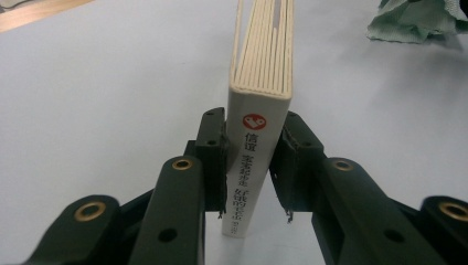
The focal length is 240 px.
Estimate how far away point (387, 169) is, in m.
0.198
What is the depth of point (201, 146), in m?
0.078
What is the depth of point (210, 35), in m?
0.307
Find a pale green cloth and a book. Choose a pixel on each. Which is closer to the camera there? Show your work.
Pale green cloth: pixel (406, 21), depth ≈ 32.6 cm
Book: pixel (261, 74), depth ≈ 6.5 cm
Depths: 6.5 < 32.6
Closer to the camera: book
